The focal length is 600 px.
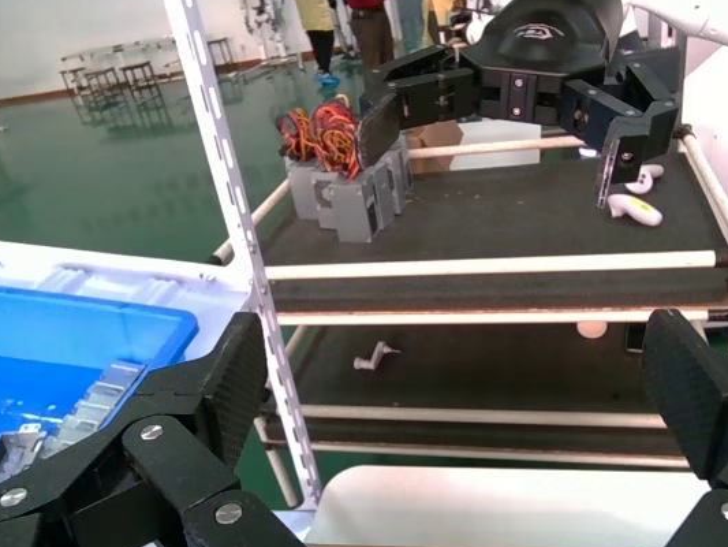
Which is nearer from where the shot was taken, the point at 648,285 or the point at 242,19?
the point at 648,285

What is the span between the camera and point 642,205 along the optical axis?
121.8 centimetres

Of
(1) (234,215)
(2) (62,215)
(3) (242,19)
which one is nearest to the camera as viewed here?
(1) (234,215)

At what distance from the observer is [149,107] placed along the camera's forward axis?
5.756 metres

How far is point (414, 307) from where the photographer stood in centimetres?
119.7

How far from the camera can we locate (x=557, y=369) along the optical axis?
1.468 meters

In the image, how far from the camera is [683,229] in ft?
3.655

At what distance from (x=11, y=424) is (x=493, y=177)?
4.485ft

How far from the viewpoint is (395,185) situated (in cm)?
151.6

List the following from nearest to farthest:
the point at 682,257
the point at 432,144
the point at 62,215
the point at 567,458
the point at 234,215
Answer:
the point at 234,215, the point at 682,257, the point at 567,458, the point at 432,144, the point at 62,215

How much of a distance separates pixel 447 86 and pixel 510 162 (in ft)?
5.106

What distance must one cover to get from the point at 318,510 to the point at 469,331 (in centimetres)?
98.9

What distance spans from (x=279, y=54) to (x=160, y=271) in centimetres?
531.7

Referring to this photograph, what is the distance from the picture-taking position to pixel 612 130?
253 mm

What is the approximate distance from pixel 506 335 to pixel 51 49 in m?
5.705

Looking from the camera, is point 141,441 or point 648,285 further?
point 648,285

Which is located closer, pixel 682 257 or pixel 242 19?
pixel 682 257

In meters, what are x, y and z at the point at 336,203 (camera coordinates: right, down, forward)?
(-0.060, -0.164, 1.417)

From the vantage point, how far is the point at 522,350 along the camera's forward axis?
1556 millimetres

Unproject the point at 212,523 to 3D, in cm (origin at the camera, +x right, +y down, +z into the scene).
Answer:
(-2.1, 3.5, 8.5)

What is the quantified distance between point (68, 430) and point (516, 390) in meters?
1.131

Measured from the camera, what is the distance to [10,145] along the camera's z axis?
16.340ft

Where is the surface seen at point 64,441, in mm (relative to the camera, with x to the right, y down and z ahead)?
(-232, 131, 479)
